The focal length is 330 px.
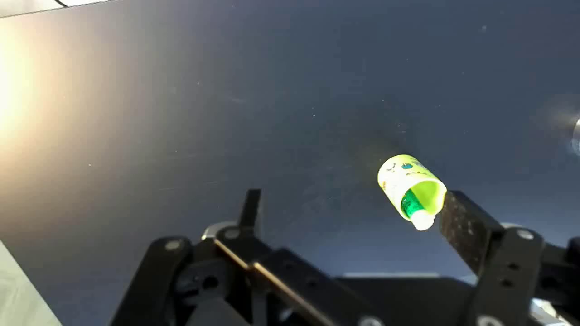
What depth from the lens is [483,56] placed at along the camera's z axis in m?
0.564

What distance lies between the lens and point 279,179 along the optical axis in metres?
0.609

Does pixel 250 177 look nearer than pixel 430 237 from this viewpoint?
Yes

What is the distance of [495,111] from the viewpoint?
2.020 feet

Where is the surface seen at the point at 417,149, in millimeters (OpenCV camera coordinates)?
(236, -29, 626)

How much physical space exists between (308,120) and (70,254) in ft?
1.653

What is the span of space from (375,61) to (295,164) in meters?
0.221

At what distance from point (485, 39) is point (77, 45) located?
0.627 metres

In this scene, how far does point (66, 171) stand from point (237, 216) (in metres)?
0.292

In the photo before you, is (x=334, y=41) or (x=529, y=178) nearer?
(x=334, y=41)

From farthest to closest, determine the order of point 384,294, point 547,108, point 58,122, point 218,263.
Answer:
point 547,108 → point 58,122 → point 218,263 → point 384,294

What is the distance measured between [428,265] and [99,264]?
2.322 ft

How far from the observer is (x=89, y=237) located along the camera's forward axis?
23.86 inches

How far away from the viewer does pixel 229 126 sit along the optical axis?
0.549 m

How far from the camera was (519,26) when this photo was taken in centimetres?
55.1

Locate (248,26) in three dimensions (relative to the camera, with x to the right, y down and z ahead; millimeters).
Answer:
(-64, -203, 485)

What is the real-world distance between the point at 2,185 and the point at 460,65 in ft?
2.564

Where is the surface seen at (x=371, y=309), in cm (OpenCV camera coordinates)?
(1.8, 3.2, 7.3)

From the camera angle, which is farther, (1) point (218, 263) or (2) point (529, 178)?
(2) point (529, 178)

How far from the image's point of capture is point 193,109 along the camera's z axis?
52.7 centimetres

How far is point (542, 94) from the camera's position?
615 mm

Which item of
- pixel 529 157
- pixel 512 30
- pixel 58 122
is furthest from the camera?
pixel 529 157

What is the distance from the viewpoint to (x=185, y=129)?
21.27 inches
